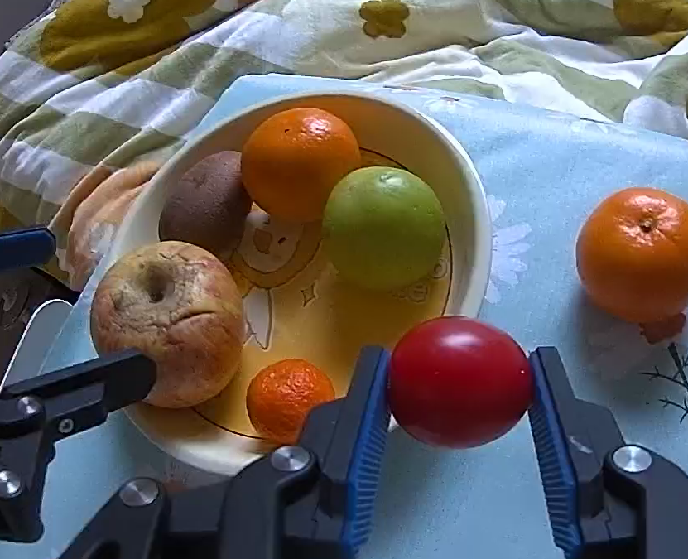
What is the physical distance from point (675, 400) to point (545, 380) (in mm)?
125

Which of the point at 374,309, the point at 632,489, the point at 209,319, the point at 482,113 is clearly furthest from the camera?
the point at 482,113

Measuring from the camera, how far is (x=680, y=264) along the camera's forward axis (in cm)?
16.0

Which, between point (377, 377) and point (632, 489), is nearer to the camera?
point (632, 489)

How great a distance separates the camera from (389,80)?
58.8 cm

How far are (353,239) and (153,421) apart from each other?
119mm

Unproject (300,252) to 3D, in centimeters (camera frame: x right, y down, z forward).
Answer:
(-2.2, -1.4, 25.9)

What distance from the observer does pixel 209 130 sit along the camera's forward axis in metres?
0.281

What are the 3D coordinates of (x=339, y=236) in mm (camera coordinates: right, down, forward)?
(-2, -17, 207)

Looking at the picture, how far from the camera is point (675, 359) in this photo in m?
0.182

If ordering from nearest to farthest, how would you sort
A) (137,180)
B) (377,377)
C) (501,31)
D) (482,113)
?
(377,377), (482,113), (501,31), (137,180)

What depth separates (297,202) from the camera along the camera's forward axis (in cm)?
23.6

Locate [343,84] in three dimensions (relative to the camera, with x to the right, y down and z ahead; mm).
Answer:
(-4, -138, 343)

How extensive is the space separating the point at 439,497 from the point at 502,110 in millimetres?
214

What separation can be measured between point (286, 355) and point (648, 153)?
21.4 centimetres

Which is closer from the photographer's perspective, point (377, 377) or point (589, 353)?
point (377, 377)

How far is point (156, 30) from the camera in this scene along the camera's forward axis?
70.9 centimetres

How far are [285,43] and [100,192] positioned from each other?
32.4 cm

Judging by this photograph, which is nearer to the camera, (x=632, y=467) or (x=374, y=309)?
(x=632, y=467)

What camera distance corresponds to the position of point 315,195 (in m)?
0.234

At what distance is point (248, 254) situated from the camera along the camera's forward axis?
268mm

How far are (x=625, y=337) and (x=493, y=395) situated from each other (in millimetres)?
128

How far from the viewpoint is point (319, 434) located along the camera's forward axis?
0.289 feet
